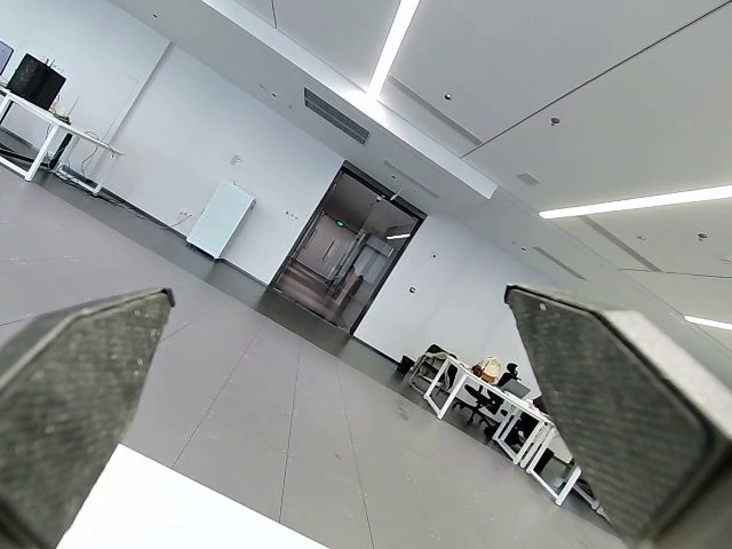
Q1. Along the viewing direction, how far away is the point at 557,129?
A1. 264.8 cm.

Q2. Given the point at 542,305 and the point at 646,483, return the one farther from the camera.
A2. The point at 542,305.

Q3. Looking at this photo, what's the depth of the point at 119,411?
A3. 7.2 cm.

Q4. Checking: how far is the point at 649,124 from my camera right now?
A4. 219.8 cm.

Q5. Distance of the point at 167,313 from the lens?
A5. 9.3 cm.

Q6. Estimate how far from the lens the point at 666,130 is.
A6. 217.7 cm.

